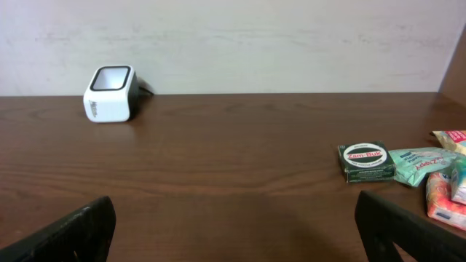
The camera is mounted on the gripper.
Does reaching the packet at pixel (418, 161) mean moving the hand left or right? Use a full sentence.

To center on the packet at pixel (418, 161), the arm must translate right.

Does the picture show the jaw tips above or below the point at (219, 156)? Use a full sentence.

The jaw tips appear below the point at (219, 156) in the picture.

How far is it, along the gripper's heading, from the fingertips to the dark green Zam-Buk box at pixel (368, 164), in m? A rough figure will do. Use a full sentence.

Only counting the approach direction, the dark green Zam-Buk box at pixel (368, 164) is forward of the fingertip plane by 0.21 m.

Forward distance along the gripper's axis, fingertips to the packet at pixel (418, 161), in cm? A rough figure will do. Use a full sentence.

The forward distance from the fingertips along the gripper's axis to the packet at pixel (418, 161) is 22 cm.

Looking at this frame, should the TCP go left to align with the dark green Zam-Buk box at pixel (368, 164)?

no

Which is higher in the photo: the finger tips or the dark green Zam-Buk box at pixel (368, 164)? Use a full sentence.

In the photo, the dark green Zam-Buk box at pixel (368, 164) appears higher than the finger tips.

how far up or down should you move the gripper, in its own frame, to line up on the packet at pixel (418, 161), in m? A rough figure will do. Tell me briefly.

Go 0.11 m down.

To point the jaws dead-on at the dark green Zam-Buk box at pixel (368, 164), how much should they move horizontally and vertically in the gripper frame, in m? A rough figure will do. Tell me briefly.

It's 0.19 m right and 0.11 m down.

